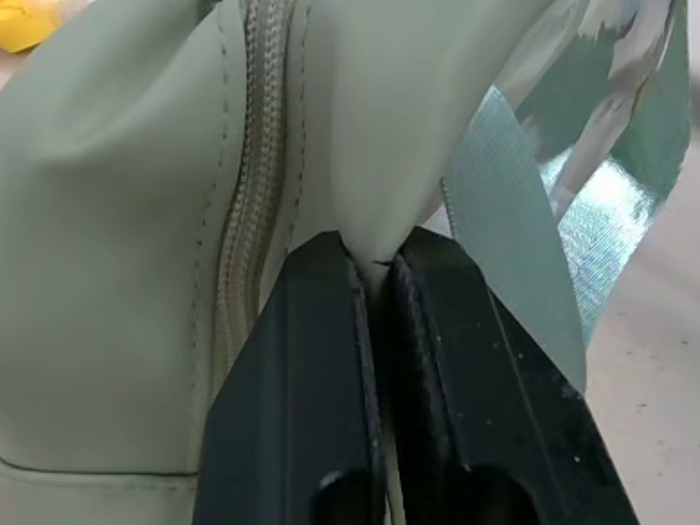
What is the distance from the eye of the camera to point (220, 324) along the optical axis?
115mm

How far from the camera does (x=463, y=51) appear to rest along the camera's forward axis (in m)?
0.09

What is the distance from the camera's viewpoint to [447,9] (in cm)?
9.7

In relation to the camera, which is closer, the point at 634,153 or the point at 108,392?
the point at 108,392

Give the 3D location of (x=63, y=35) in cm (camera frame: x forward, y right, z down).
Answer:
(11.4, -4.8, -3.8)

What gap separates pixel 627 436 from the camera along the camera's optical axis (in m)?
0.23

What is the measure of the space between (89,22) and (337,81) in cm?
4.7

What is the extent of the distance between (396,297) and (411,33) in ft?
0.12

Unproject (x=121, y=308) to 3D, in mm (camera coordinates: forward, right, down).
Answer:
(111, -36, 7)

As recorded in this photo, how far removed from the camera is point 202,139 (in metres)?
0.10

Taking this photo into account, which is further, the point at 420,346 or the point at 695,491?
the point at 695,491

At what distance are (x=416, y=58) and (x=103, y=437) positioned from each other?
0.261 ft

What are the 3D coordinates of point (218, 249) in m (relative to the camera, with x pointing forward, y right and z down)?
(0.110, -0.020, -0.002)

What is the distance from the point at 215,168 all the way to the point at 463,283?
0.04 m

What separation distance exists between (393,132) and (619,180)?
0.459 ft

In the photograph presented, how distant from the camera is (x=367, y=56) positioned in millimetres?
95

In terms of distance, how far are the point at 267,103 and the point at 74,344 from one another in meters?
0.05

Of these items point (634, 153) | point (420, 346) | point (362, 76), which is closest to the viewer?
point (420, 346)

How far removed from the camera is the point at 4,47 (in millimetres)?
338

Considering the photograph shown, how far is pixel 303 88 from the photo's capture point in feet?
0.33

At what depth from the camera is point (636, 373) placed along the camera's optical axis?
0.830 feet

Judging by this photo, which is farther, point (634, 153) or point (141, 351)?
point (634, 153)

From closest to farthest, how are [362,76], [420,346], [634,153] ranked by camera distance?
[420,346] → [362,76] → [634,153]
